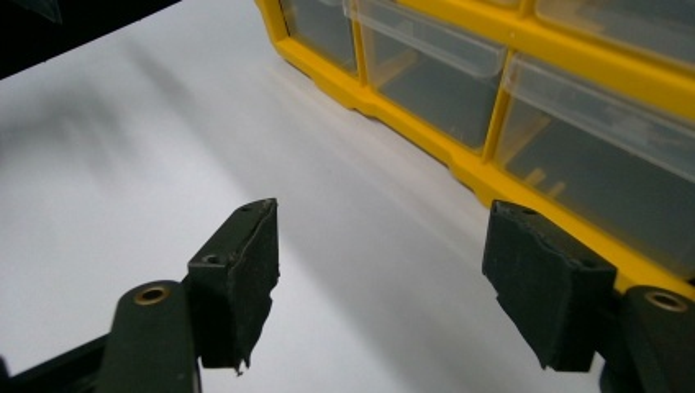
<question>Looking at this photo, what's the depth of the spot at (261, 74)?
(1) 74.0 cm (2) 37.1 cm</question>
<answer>(2) 37.1 cm</answer>
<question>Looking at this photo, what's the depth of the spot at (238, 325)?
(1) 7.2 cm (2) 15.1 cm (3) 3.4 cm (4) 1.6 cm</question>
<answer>(1) 7.2 cm</answer>
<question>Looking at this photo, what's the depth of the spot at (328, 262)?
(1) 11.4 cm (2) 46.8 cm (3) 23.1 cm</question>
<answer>(3) 23.1 cm</answer>
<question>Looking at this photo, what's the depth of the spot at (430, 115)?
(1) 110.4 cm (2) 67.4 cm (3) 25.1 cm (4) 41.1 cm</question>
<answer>(3) 25.1 cm</answer>
